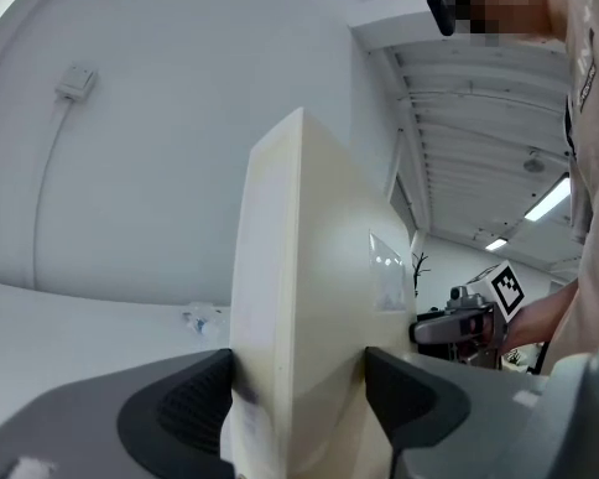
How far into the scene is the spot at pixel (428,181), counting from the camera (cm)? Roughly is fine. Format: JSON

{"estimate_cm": 269}

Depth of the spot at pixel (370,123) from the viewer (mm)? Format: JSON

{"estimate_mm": 1190}

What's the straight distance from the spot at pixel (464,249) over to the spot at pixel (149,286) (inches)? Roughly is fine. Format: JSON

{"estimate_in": 246}

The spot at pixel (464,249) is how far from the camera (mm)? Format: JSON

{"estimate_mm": 4151}

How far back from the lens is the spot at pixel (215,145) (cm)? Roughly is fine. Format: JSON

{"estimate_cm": 53}

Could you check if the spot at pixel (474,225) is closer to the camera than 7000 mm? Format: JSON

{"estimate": true}

